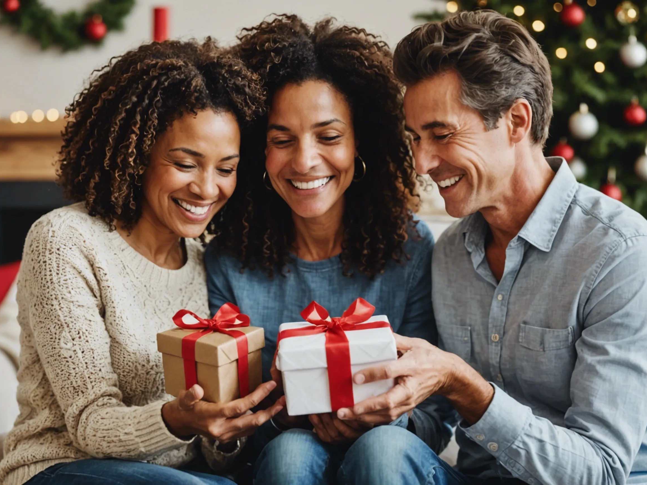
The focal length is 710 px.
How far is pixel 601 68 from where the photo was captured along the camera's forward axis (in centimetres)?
341

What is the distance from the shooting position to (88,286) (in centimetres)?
139

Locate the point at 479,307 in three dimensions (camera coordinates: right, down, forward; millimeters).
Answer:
(327, 138, 1483)

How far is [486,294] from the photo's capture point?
4.86 ft

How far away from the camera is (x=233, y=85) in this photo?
1473 mm

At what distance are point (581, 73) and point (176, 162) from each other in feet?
8.34

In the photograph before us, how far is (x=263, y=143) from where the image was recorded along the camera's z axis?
1.67 metres

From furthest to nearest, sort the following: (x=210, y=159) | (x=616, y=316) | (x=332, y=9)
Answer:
(x=332, y=9) → (x=210, y=159) → (x=616, y=316)

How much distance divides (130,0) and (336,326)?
3.32m

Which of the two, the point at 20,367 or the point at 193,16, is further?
the point at 193,16

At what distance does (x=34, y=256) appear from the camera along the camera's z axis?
1369mm

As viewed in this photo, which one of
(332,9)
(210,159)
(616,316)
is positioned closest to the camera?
(616,316)

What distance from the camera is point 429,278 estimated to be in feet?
5.45

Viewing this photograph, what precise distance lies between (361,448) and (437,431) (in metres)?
0.35

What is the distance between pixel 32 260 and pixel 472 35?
960 mm

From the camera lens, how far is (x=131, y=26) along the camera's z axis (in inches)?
159

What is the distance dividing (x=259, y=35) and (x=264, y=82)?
151 mm

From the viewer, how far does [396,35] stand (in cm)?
404

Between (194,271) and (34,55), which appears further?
(34,55)

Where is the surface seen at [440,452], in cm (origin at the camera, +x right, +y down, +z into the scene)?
(27, 48, 161)

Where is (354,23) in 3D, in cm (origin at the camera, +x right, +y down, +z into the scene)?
(18, -126, 404)

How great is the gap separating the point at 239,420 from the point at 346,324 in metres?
0.25

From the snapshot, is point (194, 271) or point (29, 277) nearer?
point (29, 277)
